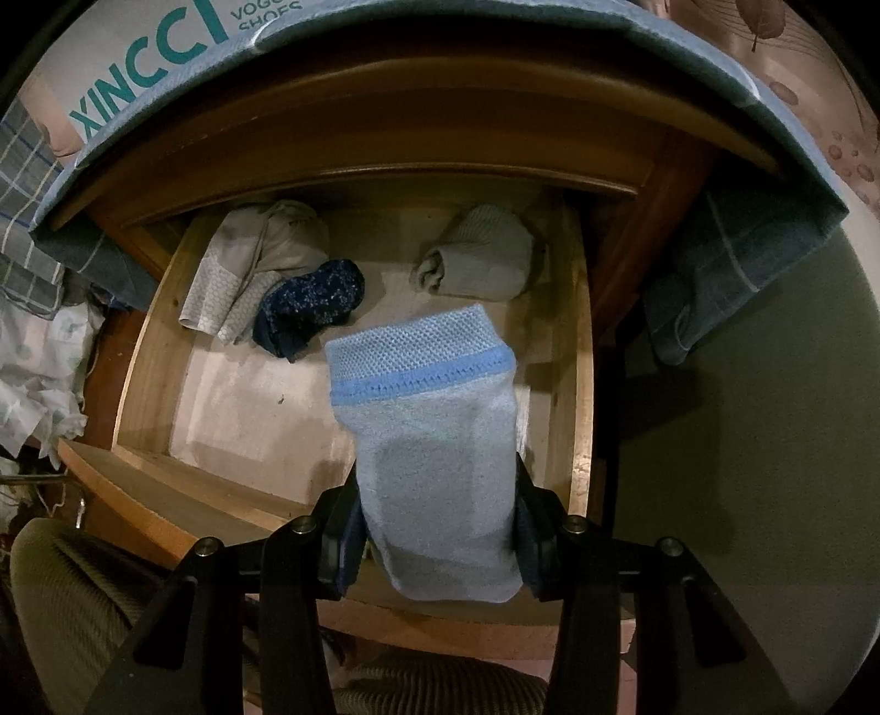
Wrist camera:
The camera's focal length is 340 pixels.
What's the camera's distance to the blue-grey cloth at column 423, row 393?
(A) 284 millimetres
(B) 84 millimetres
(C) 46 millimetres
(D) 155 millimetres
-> (B)
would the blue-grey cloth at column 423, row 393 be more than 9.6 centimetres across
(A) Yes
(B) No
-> (B)
